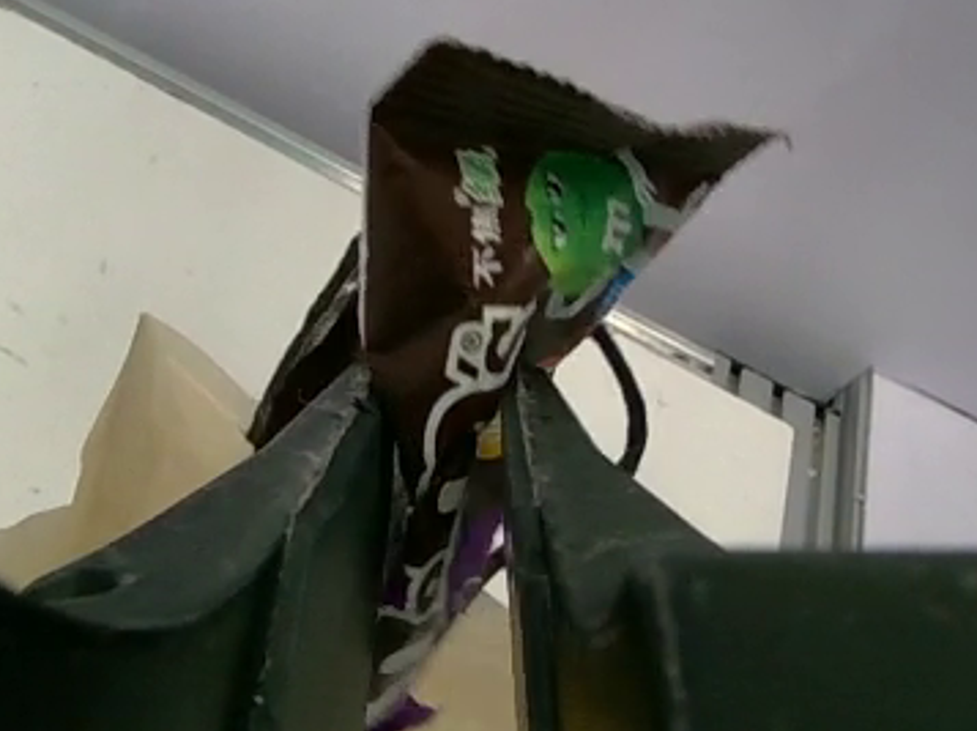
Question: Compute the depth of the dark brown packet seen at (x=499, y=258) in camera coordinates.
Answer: 12.4 cm

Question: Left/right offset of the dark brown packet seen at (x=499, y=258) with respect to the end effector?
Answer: right: 0.7 cm

